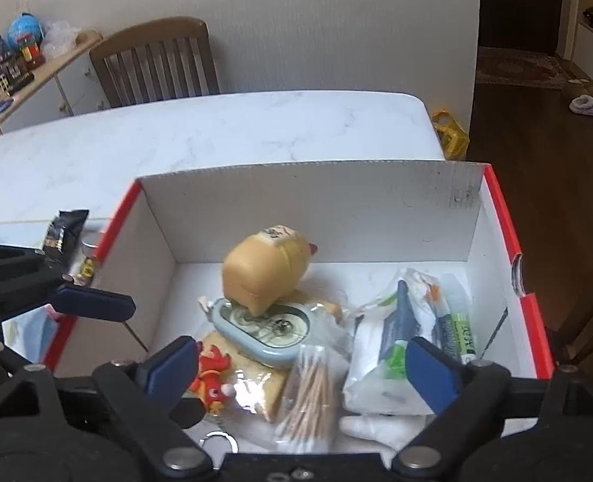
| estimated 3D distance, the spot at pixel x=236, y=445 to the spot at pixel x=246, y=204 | 0.188 m |
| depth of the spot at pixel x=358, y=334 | 0.262 m |
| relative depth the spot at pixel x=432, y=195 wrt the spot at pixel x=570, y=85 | -1.705 m |
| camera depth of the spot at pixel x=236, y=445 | 0.257 m |
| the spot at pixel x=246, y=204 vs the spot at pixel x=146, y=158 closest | the spot at pixel x=246, y=204 |
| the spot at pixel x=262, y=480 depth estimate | 0.052 m |
